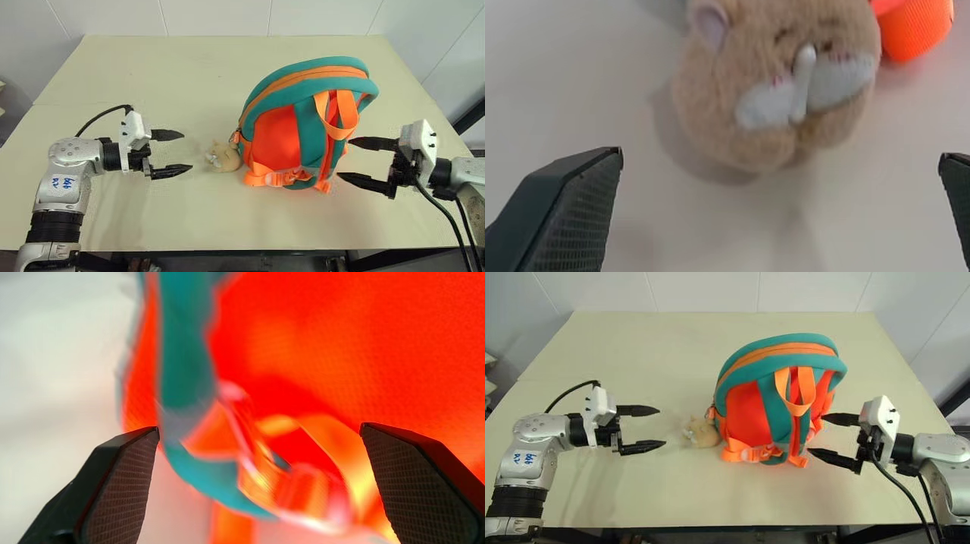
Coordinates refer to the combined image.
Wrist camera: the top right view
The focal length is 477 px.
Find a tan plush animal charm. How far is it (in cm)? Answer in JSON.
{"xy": [774, 67], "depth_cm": 13.7}
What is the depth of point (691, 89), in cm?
14.7
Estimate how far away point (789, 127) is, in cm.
14.8
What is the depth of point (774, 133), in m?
0.147
